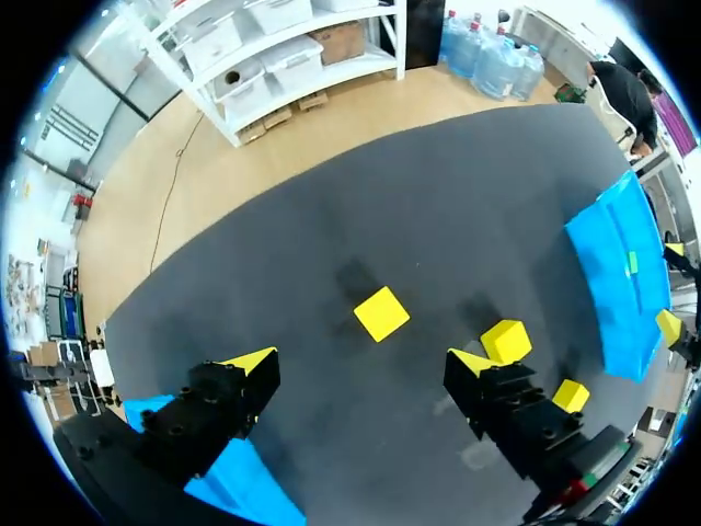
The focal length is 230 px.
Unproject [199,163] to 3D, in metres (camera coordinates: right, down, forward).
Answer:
(-1.049, -0.678, 1.118)

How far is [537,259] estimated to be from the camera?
189 mm

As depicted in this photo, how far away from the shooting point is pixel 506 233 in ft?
0.64

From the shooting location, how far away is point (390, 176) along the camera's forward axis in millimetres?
213

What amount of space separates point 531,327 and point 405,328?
13.3 centimetres

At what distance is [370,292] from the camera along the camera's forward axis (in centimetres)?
19.7

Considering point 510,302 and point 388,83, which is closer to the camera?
point 510,302

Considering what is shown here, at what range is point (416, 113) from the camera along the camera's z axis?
3.496 feet

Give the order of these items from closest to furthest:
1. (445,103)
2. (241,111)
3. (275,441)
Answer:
(275,441), (241,111), (445,103)

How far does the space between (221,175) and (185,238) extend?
0.42 meters

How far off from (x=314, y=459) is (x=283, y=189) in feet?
0.93

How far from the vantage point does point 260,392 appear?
3.14 inches

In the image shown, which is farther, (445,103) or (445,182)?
(445,103)

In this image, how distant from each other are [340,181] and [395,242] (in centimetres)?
8.2

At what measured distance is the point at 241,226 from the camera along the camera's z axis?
21.6 cm

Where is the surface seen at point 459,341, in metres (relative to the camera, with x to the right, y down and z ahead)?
(0.087, 0.065, 0.184)

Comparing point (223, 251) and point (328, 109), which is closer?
point (223, 251)

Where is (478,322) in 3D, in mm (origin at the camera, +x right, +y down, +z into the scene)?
(105, 49, 185)

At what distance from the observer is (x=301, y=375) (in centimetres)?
18.9

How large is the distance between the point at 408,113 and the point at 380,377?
1332mm

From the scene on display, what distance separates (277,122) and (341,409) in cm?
141.0

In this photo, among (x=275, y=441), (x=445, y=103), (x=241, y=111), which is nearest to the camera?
(x=275, y=441)

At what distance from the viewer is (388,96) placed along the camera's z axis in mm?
1097
